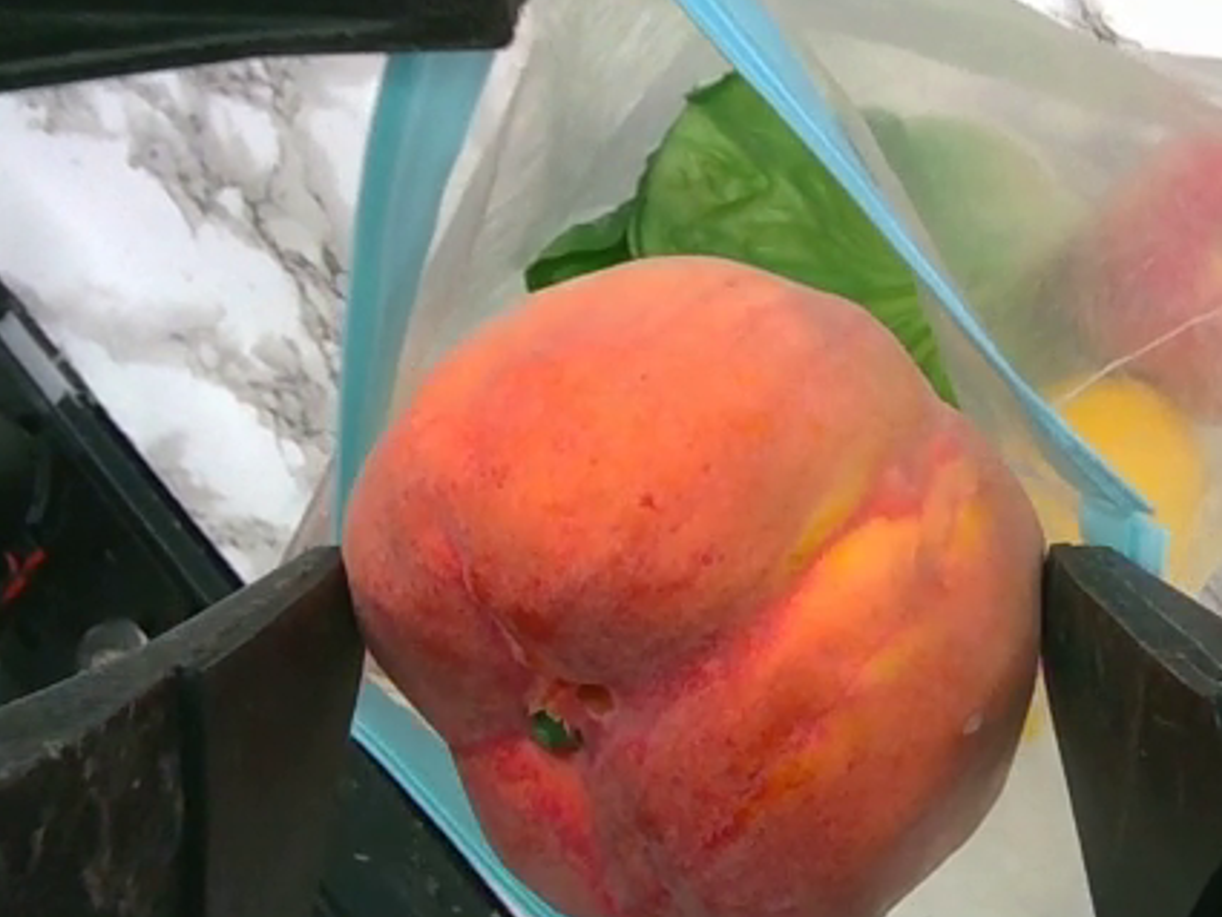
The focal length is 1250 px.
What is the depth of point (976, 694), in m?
0.128
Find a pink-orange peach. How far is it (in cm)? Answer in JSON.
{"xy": [691, 538], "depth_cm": 11.7}
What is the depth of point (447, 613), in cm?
12.5
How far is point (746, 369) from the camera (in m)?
0.124
